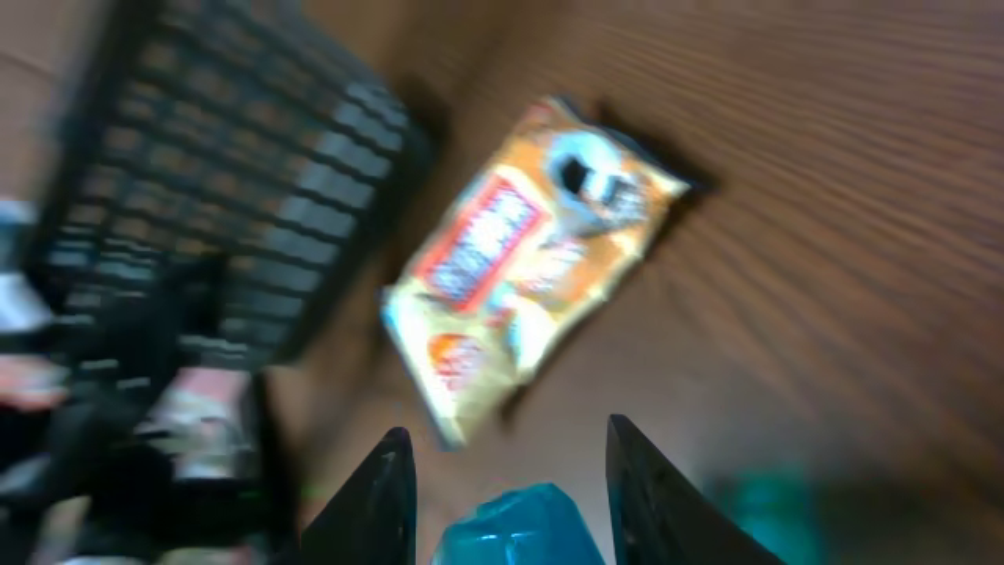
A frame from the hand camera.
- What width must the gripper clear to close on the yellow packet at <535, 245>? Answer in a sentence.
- A grasp on the yellow packet at <535, 245> requires a jaw opening of about 10.6 cm.
